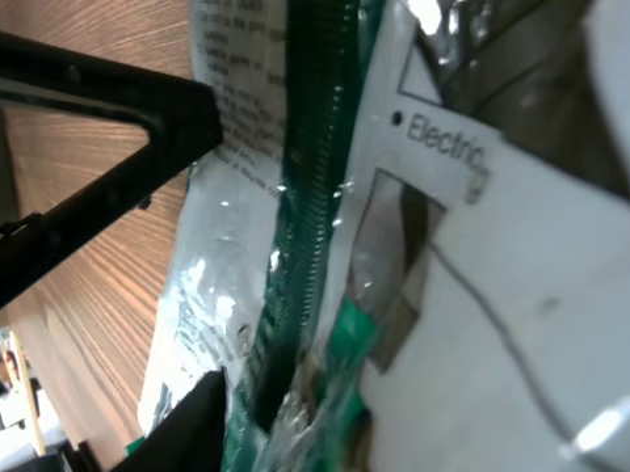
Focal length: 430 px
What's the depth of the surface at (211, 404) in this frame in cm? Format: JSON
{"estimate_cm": 7.0}
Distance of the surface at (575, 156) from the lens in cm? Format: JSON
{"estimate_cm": 5.2}
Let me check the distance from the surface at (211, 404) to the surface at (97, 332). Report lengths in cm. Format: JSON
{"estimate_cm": 22.0}
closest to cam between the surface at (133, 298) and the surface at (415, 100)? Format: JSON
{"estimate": "surface at (415, 100)"}
